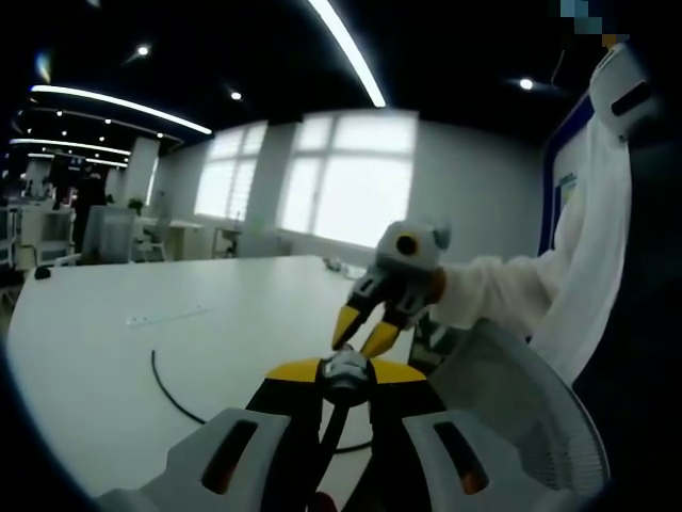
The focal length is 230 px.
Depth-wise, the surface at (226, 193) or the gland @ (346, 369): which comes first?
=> the gland @ (346, 369)
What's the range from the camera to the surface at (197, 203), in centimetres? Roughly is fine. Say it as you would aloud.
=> three hundred thirty-seven centimetres
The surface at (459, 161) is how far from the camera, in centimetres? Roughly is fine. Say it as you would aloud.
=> two hundred six centimetres
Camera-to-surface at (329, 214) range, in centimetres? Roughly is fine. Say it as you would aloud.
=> two hundred sixty-five centimetres
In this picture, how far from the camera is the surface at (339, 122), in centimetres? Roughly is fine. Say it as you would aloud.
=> two hundred fifty-two centimetres
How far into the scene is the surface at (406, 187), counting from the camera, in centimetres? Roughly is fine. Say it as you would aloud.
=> two hundred thirty-two centimetres
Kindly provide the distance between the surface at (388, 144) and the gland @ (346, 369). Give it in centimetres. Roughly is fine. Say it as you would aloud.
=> two hundred sixty-eight centimetres
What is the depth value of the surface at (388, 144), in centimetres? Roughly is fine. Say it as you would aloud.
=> two hundred thirty-five centimetres
